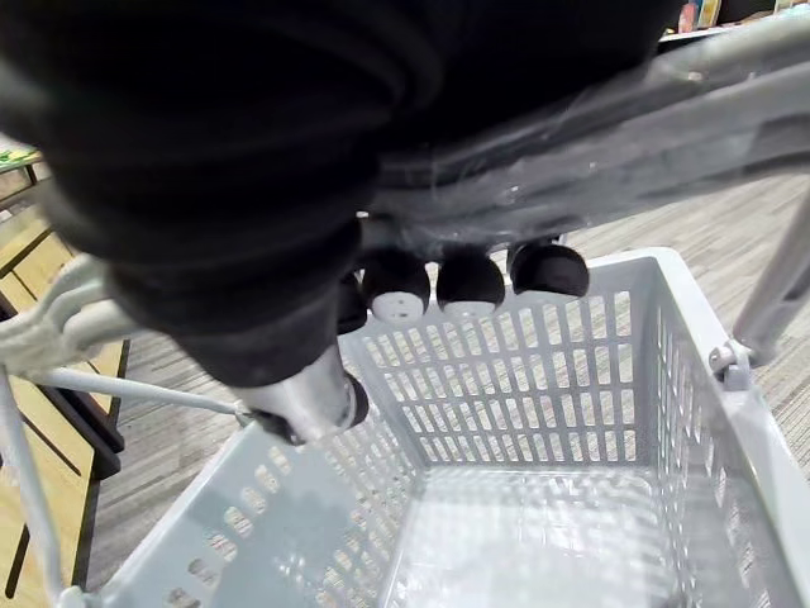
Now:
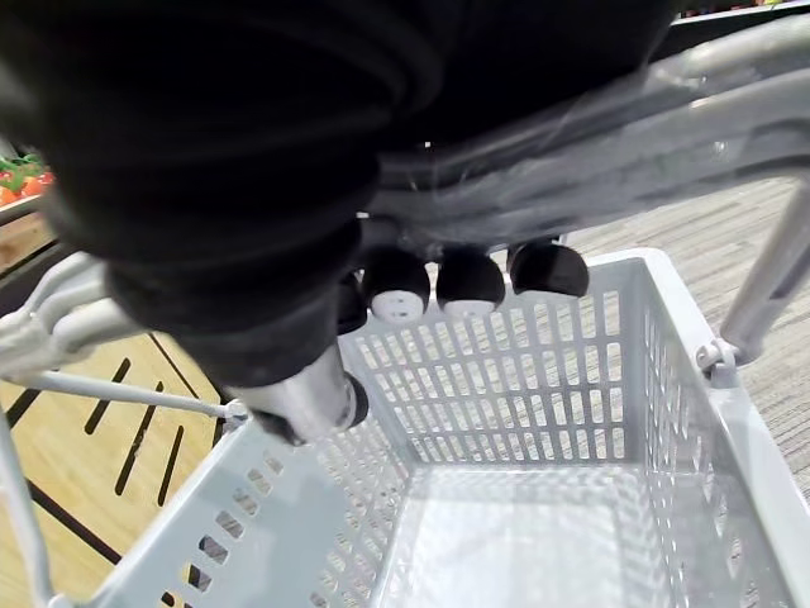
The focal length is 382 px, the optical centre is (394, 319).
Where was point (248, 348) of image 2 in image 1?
on the gripper
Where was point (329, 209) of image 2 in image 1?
on the gripper
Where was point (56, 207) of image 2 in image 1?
on the gripper
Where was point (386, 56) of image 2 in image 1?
on the gripper
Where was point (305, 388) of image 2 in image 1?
on the gripper
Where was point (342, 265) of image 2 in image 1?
on the gripper
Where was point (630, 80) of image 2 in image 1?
on the gripper
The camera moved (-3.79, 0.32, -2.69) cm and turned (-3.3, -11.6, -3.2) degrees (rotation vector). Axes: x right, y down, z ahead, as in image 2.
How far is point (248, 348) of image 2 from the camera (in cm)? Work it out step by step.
Same point in image 1: it moves with the camera, so can't triangulate
Depth: about 6.8 cm
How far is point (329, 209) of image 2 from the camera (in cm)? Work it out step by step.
Same point in image 1: it moves with the camera, so can't triangulate
Depth: about 5.7 cm
